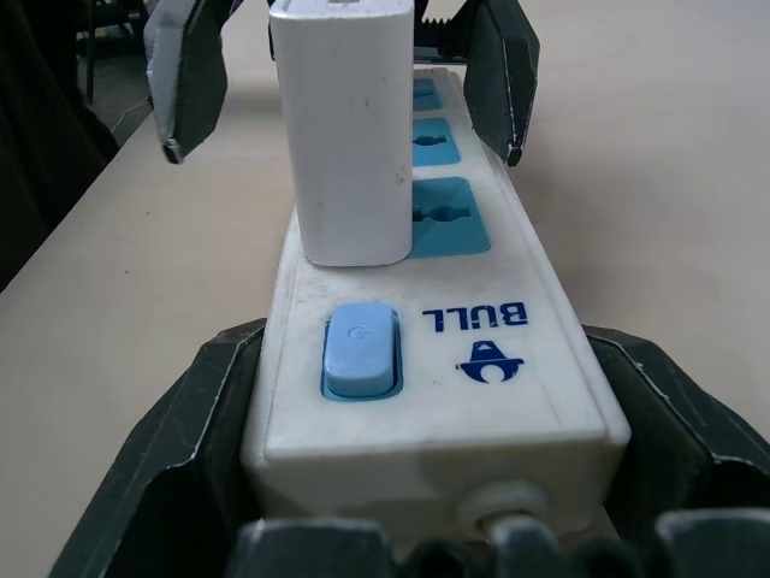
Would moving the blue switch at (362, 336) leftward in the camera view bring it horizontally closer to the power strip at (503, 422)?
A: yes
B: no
B: no
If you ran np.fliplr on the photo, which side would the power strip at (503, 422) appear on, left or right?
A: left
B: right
A: left
